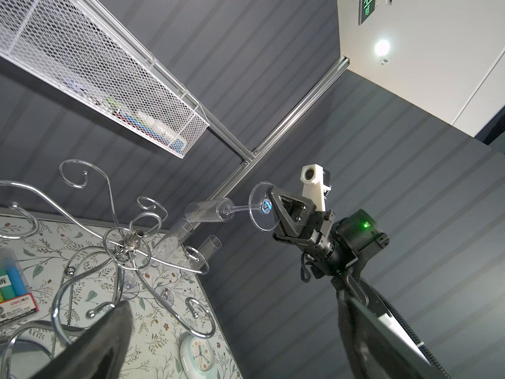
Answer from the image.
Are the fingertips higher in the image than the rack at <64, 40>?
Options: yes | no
no
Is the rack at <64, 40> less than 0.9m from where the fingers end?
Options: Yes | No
Yes
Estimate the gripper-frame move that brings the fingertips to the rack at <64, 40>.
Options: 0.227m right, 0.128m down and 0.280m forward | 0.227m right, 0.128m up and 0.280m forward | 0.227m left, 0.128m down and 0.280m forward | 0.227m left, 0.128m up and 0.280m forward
0.227m left, 0.128m up and 0.280m forward
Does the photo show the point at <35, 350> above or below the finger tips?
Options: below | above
below
